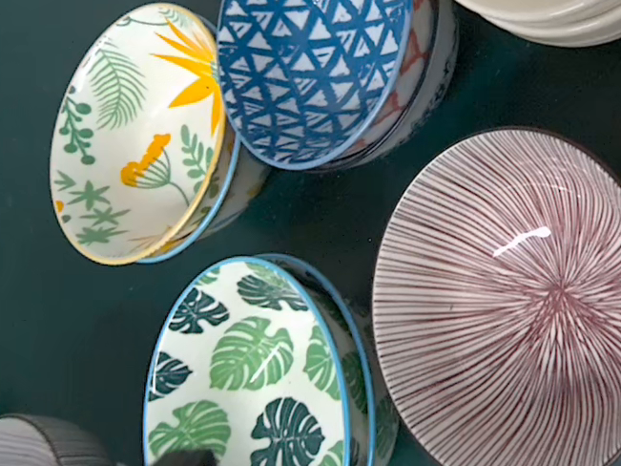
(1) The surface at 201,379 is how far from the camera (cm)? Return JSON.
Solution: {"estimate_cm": 33.8}
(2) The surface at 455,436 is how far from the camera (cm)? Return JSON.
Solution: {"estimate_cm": 23.9}
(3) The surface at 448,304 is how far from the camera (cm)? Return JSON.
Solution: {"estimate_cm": 26.2}
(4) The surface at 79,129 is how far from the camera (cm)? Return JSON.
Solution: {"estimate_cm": 39.4}
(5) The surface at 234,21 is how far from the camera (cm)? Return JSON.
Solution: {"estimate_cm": 32.0}
